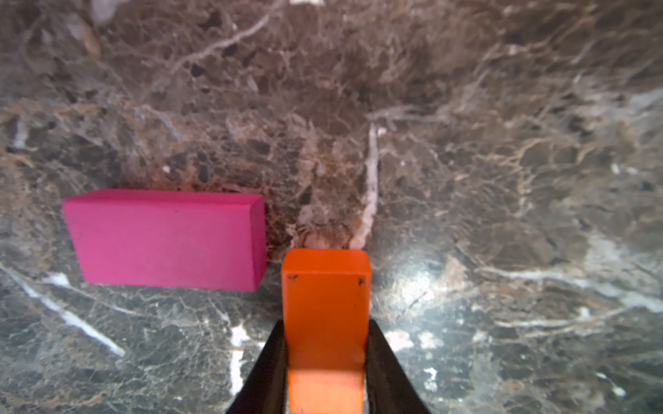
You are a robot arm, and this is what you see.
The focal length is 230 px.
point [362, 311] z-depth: 7.6 centimeters
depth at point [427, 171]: 7.9 centimeters
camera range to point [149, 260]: 7.6 centimeters
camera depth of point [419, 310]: 9.4 centimeters
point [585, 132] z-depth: 7.4 centimeters
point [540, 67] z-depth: 7.0 centimeters
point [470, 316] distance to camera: 9.4 centimeters
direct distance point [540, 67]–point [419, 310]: 8.7 centimeters
